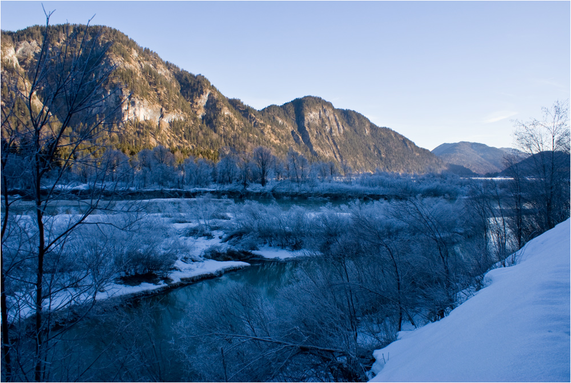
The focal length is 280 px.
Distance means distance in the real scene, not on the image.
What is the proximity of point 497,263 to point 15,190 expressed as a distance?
35.4 ft

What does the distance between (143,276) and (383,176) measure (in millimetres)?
56637

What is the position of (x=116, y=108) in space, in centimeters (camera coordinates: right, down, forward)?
(-206, -101, 347)

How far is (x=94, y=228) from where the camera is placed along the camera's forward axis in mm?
13469

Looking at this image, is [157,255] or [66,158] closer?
[66,158]

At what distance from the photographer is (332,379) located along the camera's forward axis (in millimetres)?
5449

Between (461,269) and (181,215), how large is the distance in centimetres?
1988

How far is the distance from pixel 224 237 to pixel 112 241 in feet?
28.9

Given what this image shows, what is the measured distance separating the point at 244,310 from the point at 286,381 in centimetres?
244

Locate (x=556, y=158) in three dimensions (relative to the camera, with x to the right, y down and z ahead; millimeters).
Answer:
(15633, -1894, 16438)

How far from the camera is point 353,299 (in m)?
8.30

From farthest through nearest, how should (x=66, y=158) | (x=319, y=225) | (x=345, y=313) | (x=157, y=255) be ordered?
1. (x=319, y=225)
2. (x=157, y=255)
3. (x=345, y=313)
4. (x=66, y=158)

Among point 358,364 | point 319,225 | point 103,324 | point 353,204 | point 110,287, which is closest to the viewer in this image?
point 358,364

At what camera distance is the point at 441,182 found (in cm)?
4997

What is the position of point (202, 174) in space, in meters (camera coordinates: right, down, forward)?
(-16.10, -3.27, 55.22)

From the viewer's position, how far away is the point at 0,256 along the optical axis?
2982 millimetres

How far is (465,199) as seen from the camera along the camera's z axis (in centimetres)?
2028

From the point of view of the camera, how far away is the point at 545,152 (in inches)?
664

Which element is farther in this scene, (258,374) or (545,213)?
(545,213)

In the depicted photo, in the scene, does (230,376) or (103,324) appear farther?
(103,324)

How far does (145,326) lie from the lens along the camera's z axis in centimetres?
786

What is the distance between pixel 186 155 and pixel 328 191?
42025 mm

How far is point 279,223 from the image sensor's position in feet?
63.0
